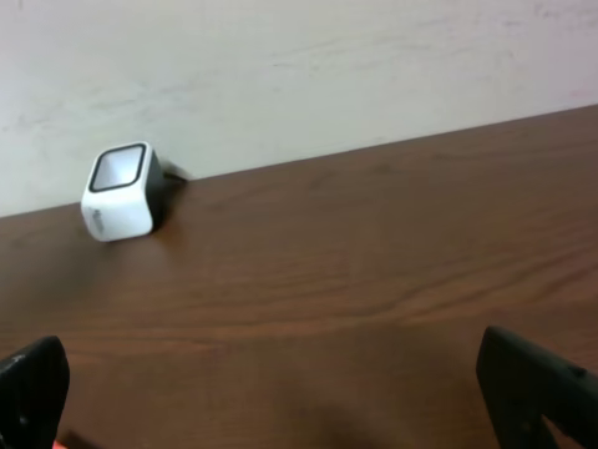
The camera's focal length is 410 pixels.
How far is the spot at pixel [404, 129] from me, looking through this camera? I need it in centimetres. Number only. 59.5
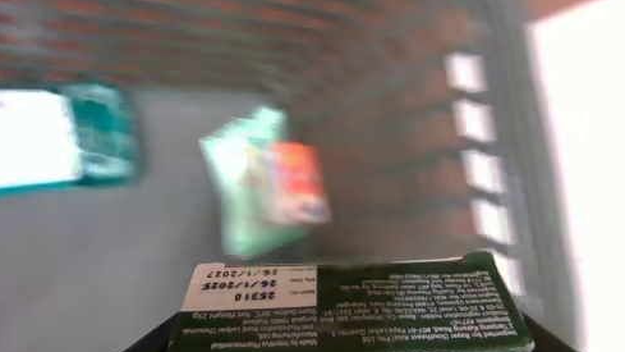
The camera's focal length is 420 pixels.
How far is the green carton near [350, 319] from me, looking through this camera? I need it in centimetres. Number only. 6.9
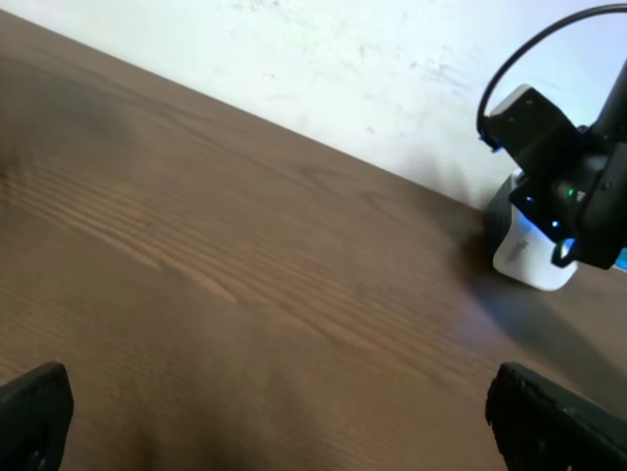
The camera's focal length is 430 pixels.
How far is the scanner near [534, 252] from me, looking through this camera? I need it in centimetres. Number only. 48.2
